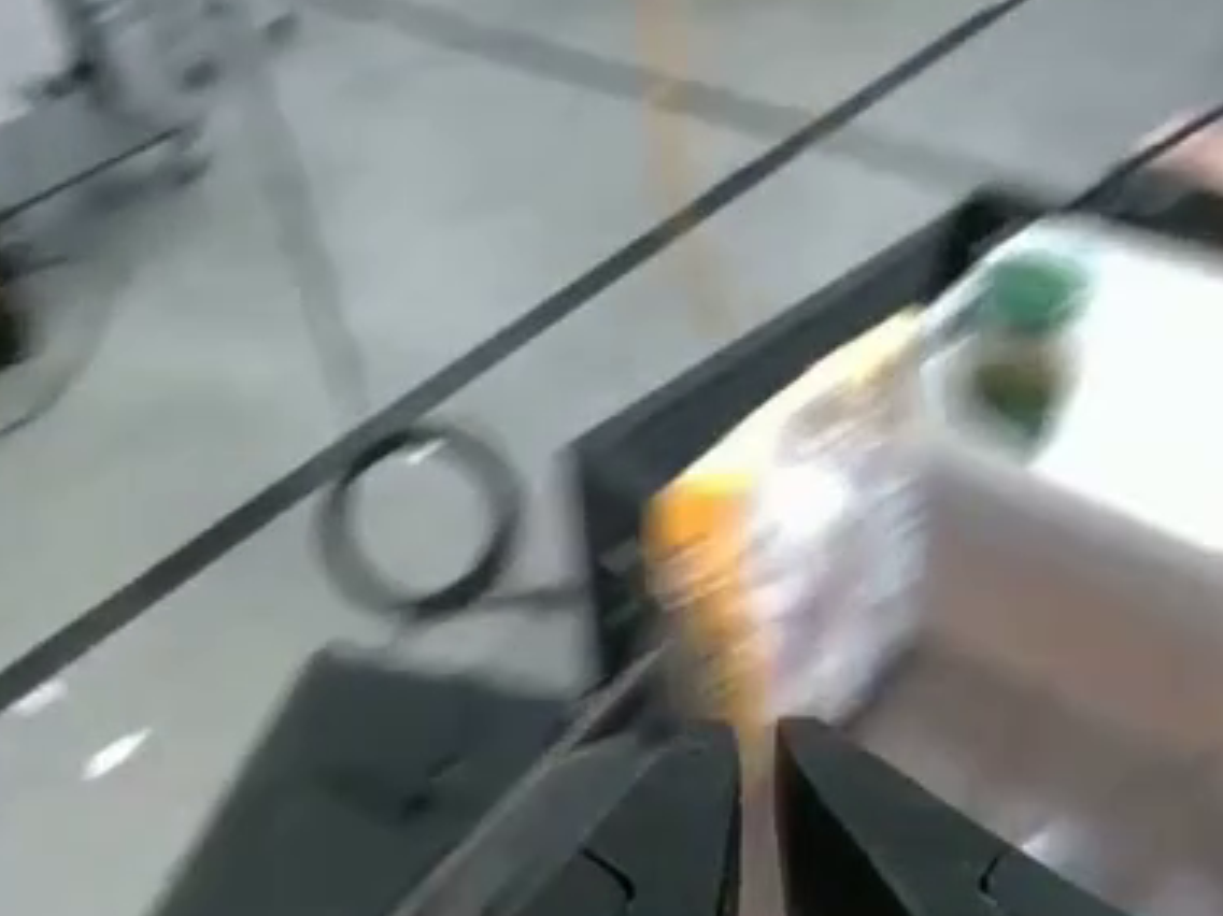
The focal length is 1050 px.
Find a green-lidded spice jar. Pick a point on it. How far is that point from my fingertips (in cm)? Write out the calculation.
Where the fingertips would meet: at (741, 751), depth ≈ 11.0 cm
Green-lidded spice jar: at (1034, 285), depth ≈ 40.5 cm
Forward = object depth - fingertip depth = 40.5 - 11.0 = 29.5 cm
Right of the fingertips ≈ 14.1 cm
Down from the fingertips ≈ -12.9 cm
Total distance = √(forward² + right² + down²) = √(29.5² + 14.1² + (-12.9)²) = 35.1 cm
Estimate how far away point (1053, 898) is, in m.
0.07
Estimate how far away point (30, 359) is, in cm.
205.6
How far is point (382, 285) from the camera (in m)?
2.23
